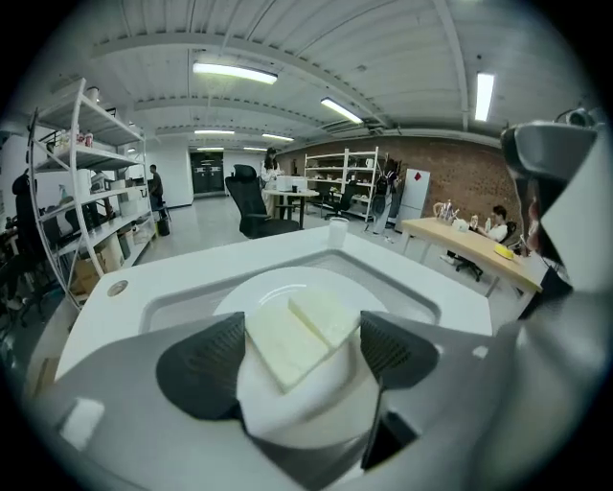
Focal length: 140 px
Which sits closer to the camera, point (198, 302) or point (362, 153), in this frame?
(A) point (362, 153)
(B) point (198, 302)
(B) point (198, 302)
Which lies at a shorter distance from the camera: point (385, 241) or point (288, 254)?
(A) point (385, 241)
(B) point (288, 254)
(B) point (288, 254)
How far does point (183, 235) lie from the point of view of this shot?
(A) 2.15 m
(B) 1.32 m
(A) 2.15 m
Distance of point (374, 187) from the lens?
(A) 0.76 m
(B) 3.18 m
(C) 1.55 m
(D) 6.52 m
(B) 3.18 m
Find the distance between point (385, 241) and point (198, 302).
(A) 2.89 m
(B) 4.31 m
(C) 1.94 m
(A) 2.89 m
